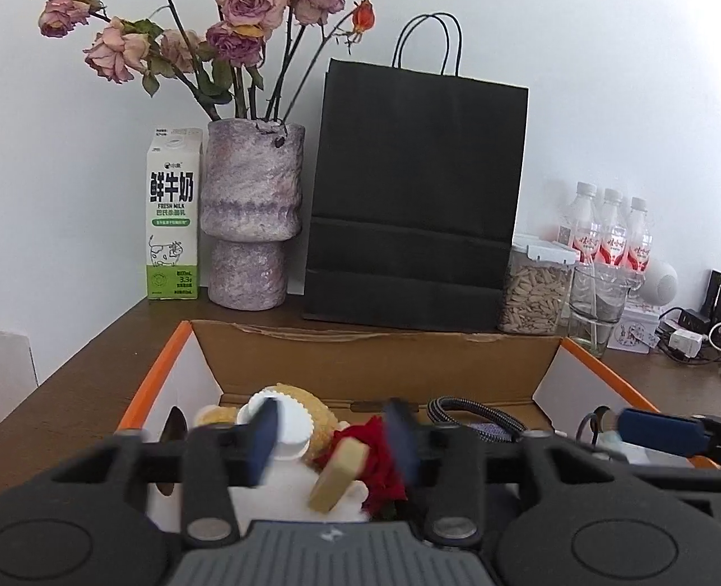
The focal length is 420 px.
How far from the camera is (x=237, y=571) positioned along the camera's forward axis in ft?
0.154

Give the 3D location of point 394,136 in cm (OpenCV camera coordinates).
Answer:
(4.3, -18.8, 47.9)

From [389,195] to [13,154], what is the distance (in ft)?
2.235

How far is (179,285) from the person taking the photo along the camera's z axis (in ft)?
1.746

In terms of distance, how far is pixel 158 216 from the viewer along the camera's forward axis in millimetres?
498

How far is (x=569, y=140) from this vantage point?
578 mm

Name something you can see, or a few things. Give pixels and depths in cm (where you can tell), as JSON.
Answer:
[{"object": "open cardboard box", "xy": [382, 361], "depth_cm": 33.2}, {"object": "seed jar", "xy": [533, 288], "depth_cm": 53.5}, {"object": "milk carton", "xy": [173, 215], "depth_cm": 50.3}, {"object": "tan block", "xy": [340, 475], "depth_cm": 14.2}, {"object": "black paper bag", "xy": [415, 198], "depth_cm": 49.6}, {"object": "white bottle cap", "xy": [284, 425]}]

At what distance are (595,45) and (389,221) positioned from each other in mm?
492

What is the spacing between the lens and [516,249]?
517 millimetres

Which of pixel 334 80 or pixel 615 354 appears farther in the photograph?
pixel 615 354

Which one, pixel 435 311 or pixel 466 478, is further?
pixel 435 311

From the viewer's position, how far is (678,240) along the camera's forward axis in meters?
0.630

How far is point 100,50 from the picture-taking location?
0.313 m

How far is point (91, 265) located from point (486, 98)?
66.1 cm

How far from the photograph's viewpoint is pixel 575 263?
52.4cm

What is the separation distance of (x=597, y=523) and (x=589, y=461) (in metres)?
0.028

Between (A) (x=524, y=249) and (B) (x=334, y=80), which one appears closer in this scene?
(B) (x=334, y=80)

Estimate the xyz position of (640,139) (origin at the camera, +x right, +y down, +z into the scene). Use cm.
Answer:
(49.3, -26.9, 57.5)
